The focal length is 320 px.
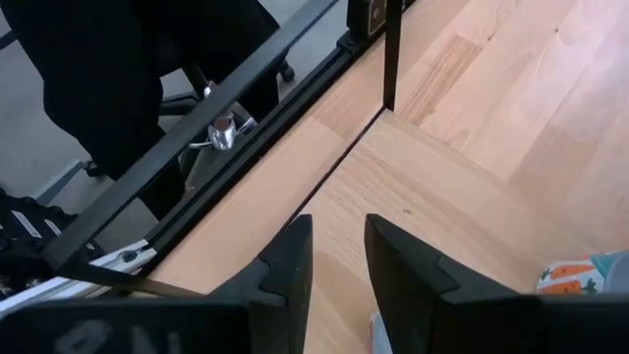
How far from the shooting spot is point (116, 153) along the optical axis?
65.2cm

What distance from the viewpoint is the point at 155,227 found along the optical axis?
0.283 m

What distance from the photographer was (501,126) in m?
0.308

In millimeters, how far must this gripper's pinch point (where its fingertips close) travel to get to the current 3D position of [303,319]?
40

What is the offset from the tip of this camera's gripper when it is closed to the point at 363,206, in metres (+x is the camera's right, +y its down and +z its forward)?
(0.028, 0.004, 0.130)

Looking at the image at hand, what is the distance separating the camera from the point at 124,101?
61.0 cm

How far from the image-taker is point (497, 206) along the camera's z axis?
23.5cm

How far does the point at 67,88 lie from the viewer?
57.7cm

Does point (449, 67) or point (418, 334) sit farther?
point (449, 67)

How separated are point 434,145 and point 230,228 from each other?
0.618ft

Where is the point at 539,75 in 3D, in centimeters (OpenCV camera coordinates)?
(23.6, -10.4, 32.8)

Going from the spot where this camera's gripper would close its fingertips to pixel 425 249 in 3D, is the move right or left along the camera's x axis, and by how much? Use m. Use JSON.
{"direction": "right", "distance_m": 0.017}

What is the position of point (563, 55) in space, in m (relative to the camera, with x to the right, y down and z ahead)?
(0.267, -0.127, 0.335)

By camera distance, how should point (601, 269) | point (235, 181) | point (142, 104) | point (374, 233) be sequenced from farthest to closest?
point (142, 104) > point (235, 181) > point (601, 269) > point (374, 233)

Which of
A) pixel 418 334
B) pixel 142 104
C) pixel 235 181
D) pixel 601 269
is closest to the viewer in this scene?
pixel 418 334

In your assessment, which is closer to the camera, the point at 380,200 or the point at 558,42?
the point at 380,200

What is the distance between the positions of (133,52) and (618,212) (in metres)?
0.735

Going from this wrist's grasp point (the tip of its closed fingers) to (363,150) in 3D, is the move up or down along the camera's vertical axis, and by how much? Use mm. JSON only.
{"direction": "up", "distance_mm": 38}

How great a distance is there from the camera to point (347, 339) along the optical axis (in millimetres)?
207

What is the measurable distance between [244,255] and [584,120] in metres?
0.347

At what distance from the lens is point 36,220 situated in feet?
1.247

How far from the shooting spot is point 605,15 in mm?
351

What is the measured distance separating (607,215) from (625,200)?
0.077 ft

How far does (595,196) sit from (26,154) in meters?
1.702

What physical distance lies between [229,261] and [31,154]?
4.724ft

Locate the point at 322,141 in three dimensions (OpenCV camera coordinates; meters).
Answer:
(0.010, -0.033, 0.312)

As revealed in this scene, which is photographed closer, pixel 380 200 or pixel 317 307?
pixel 317 307
